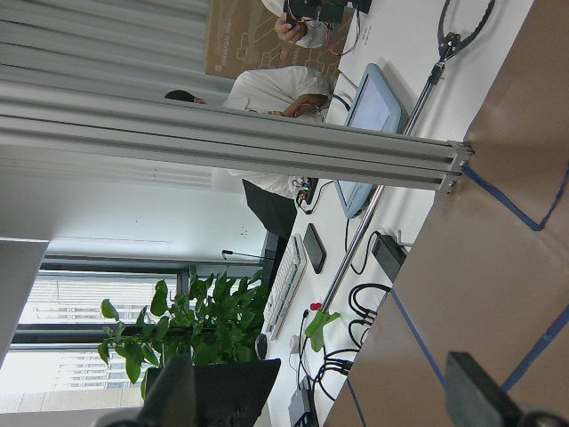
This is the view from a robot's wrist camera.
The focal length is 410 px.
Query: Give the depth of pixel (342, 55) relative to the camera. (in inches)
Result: ~44.9 inches
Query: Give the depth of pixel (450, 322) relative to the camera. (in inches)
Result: ~21.5 inches
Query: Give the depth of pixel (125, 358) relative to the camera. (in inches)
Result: ~111.2 inches
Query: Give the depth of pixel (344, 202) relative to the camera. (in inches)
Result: ~38.8 inches
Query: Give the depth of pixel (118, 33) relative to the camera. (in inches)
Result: ~117.1 inches
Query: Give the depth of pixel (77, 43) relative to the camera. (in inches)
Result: ~116.8 inches
